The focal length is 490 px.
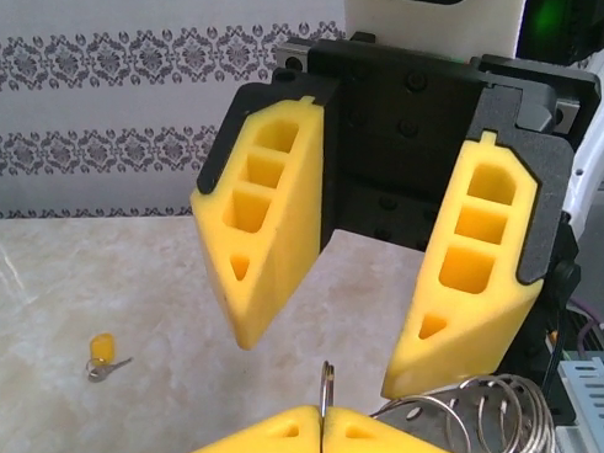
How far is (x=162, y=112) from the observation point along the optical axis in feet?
2.33

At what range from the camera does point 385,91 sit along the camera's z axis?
5.63 inches

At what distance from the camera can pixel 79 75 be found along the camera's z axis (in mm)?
695

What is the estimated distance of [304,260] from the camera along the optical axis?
0.488 ft

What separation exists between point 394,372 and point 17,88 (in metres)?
0.78

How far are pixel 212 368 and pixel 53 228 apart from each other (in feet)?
1.29

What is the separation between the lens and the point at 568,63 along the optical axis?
0.739 ft

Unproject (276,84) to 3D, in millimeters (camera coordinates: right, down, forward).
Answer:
(-7, -40, 141)

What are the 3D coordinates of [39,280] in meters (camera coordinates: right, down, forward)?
(-0.328, 0.068, 0.611)

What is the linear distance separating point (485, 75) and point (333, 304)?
418mm

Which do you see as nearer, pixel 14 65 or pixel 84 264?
pixel 84 264

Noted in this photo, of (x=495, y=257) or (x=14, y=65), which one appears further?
(x=14, y=65)

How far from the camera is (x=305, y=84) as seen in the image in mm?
141

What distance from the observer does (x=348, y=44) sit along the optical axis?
14.7cm

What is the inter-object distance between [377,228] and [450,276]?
0.07 metres

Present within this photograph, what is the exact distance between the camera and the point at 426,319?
10.1cm

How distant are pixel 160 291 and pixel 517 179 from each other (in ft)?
1.70

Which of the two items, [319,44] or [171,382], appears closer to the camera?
[319,44]

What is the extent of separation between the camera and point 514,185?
113mm

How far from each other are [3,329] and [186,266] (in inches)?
8.33

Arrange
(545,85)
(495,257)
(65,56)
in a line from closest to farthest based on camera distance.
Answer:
(495,257), (545,85), (65,56)

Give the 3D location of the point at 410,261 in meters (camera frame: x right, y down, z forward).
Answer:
(0.132, 0.043, 0.585)

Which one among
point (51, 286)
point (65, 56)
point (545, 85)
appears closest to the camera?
point (545, 85)
